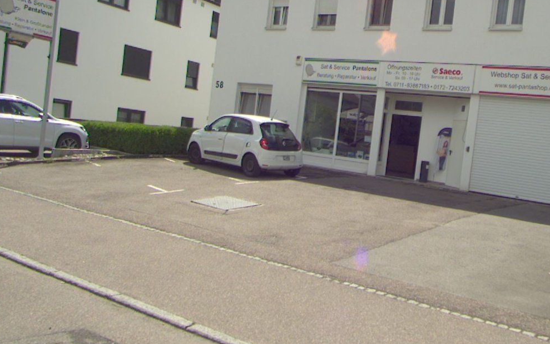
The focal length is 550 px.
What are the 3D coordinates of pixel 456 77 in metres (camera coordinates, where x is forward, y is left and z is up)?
(15.70, -5.38, 2.69)

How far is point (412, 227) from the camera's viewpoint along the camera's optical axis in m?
9.36

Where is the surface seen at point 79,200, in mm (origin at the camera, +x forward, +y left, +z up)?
(10315, 3397, -483)

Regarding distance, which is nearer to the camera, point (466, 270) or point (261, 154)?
point (466, 270)

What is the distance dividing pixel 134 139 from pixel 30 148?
264cm

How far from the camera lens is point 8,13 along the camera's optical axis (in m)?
13.9

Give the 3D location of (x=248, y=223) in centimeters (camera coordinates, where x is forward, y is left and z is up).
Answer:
(908, 41, -81)

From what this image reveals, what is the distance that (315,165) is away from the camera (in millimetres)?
19155

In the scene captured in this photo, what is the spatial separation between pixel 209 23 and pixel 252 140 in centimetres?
1670

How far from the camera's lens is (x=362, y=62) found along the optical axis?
1772cm

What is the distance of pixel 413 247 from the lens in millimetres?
7951

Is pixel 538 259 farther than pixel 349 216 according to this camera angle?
No

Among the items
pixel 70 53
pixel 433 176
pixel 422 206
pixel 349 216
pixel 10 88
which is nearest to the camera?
pixel 349 216

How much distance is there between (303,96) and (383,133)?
3225 millimetres

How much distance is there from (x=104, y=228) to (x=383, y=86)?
37.0 ft

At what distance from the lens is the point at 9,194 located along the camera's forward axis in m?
10.6

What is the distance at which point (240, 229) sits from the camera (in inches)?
338

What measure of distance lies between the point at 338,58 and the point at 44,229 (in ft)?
40.8

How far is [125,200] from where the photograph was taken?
1052cm

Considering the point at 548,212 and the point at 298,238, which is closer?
the point at 298,238

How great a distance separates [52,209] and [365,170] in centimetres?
1067

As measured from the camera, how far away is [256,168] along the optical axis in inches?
562

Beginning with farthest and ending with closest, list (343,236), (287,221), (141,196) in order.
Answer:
(141,196), (287,221), (343,236)
